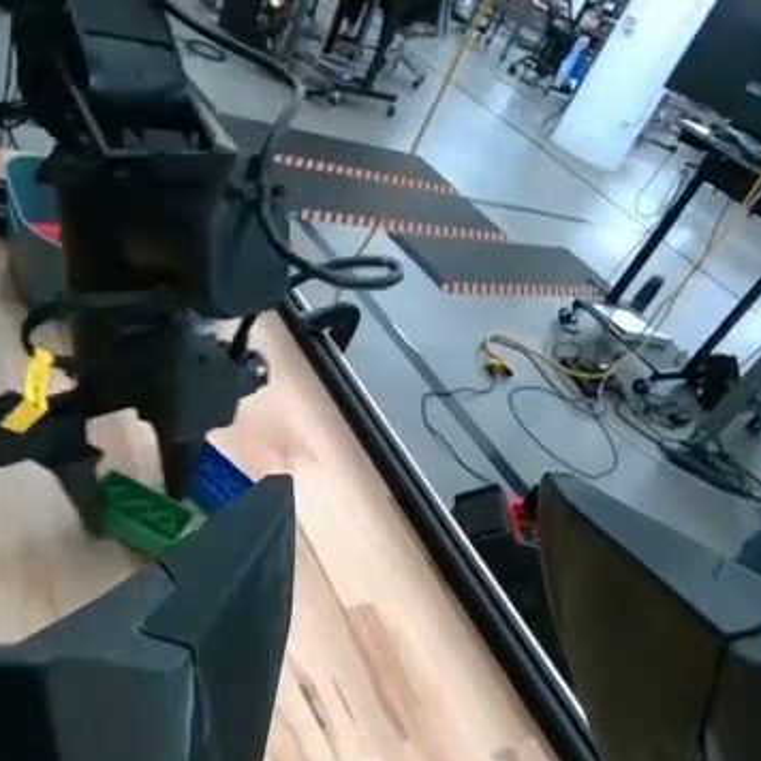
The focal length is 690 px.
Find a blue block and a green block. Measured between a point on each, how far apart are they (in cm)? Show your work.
Blue block: at (219, 484), depth: about 48.0 cm
Green block: at (148, 520), depth: about 44.0 cm
Difference in the image plane: about 4.2 cm
Depth difference = 48.0 - 44.0 = 4.0 cm
Distance = sqrt(difference in the image plane^2 + depth difference^2) = sqrt(4.2^2 + 4.0^2) = 5.8 cm
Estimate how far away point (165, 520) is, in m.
0.442
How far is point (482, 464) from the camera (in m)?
2.326
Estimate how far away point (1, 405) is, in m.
0.351
